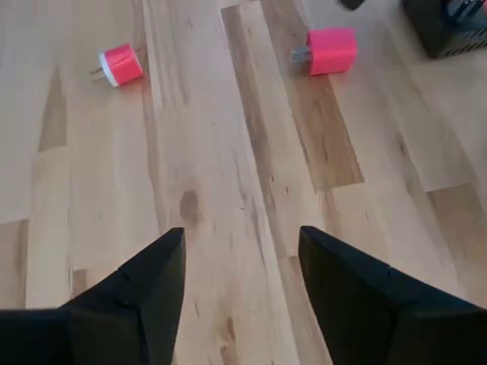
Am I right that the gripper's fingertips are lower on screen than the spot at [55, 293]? no
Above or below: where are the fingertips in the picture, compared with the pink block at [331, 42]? below
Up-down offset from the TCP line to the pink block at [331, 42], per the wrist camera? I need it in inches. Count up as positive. +2.9
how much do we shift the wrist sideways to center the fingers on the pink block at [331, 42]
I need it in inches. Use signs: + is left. -3.6
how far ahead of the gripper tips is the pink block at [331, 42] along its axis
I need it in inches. 8.9
